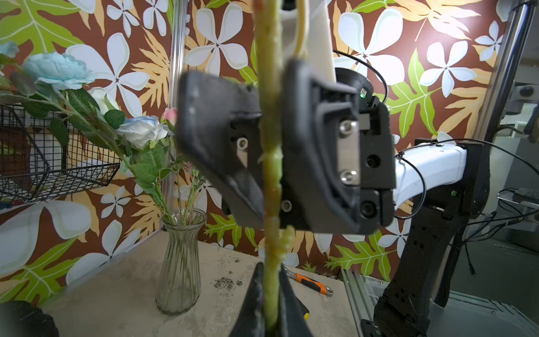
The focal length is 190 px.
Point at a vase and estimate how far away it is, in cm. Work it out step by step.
Pixel: (178, 284)
Endpoints: (164, 259), (198, 263)
Apparent span = √((198 - 164)² + (263 - 259)²) = 34 px
Real span ≈ 7.7 cm
Depth = focal length × real span / apparent span = 190 × 7.7 / 34 = 43.0 cm
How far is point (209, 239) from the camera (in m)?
0.809
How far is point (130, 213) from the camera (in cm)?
64.2
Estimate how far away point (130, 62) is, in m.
0.546
